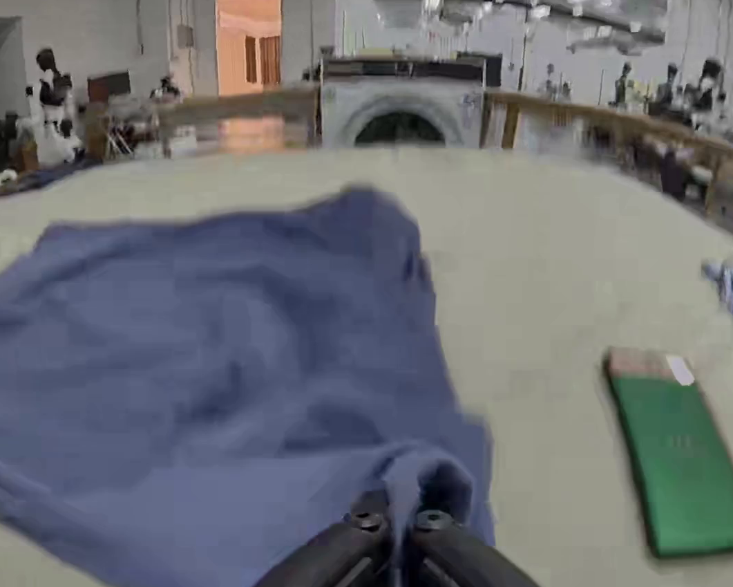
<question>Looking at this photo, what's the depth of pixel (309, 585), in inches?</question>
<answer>Roughly 2.9 inches.</answer>
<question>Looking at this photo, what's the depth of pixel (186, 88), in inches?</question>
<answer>Roughly 211.8 inches.</answer>
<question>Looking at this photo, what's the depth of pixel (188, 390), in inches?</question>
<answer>Roughly 8.4 inches.</answer>
